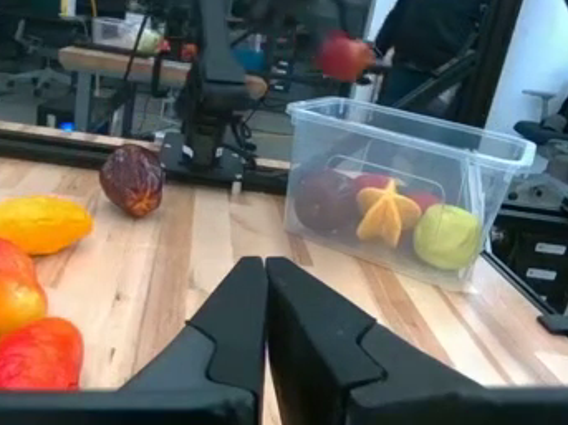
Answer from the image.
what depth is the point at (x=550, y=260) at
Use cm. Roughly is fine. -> Looks like 85cm.
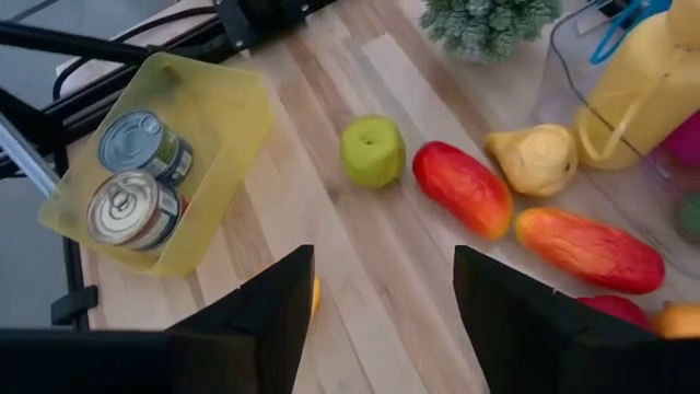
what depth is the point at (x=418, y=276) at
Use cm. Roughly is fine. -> Looks like 36cm.
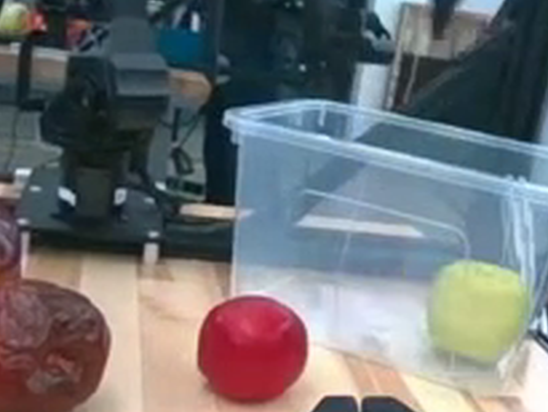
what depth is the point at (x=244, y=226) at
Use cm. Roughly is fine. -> Looks like 62cm.
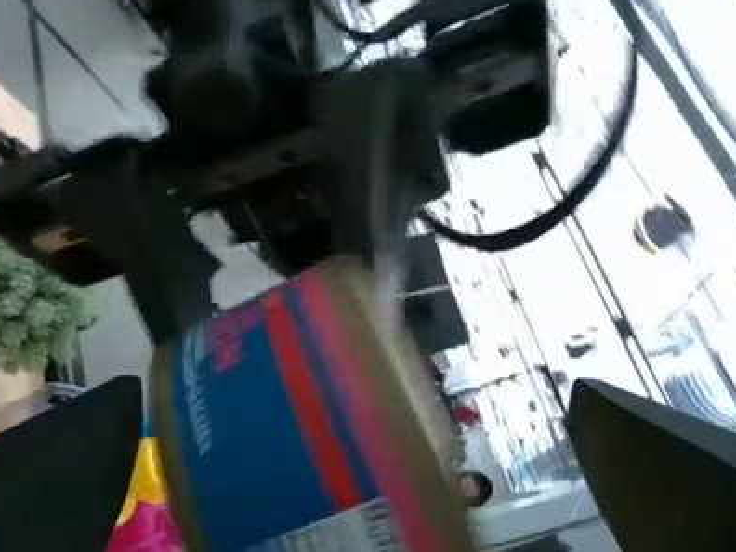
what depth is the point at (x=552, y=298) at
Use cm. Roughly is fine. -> Looks like 420cm.
